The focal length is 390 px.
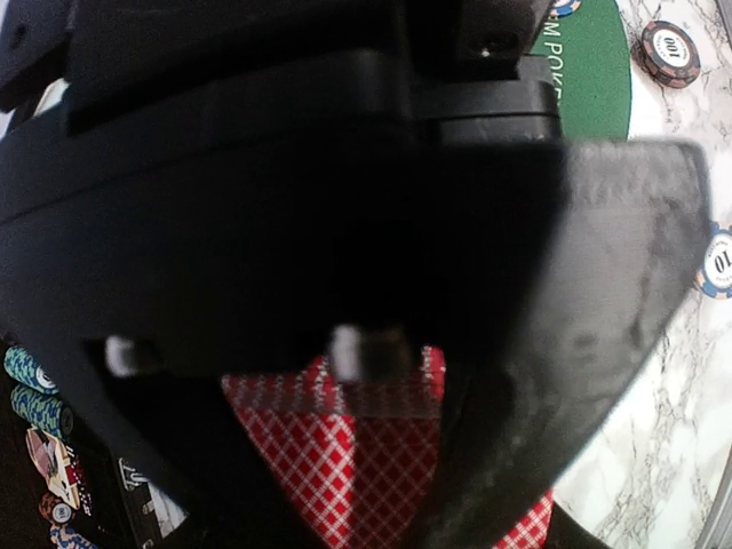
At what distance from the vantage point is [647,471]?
0.586 feet

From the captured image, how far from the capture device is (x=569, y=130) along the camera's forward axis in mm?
181

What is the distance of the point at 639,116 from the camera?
0.170 metres

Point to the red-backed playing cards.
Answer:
(379, 458)

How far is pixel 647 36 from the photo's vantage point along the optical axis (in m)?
0.152

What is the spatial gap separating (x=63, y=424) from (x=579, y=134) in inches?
18.22

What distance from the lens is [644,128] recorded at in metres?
0.170

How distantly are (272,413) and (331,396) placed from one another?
0.011m

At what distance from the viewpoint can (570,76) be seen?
6.98 inches

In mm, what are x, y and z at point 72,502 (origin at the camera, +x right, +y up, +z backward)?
(-331, -242, -287)

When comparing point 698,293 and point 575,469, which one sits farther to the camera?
point 575,469

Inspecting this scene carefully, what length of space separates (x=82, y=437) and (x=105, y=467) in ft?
0.186

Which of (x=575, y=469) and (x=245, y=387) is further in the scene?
(x=575, y=469)

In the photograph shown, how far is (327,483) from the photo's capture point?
0.061 metres

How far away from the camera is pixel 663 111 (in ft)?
0.543

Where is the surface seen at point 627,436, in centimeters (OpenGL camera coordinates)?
(15.1, -9.1, -18.2)

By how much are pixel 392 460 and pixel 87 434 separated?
14.22 inches

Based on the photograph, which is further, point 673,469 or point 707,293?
point 673,469
